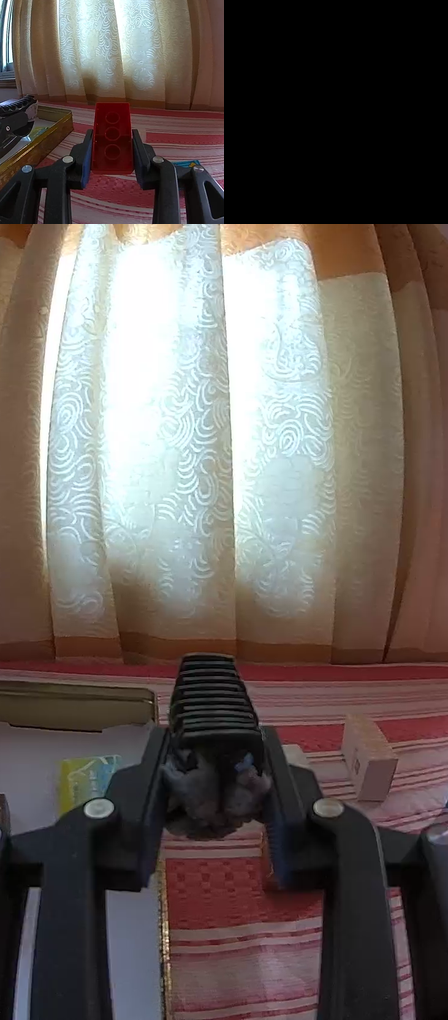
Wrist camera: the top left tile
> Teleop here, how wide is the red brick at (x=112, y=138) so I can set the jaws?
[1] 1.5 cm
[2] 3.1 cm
2
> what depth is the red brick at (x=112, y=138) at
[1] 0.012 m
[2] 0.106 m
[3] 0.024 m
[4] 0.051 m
2
